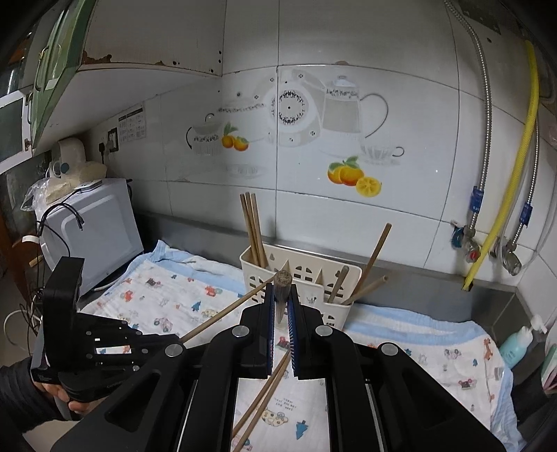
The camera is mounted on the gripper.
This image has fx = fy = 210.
larger camera distance point 152,157 or point 260,97	point 152,157
point 167,239-point 408,82 closer to camera	point 408,82
real distance point 408,82 to point 378,274	0.37m
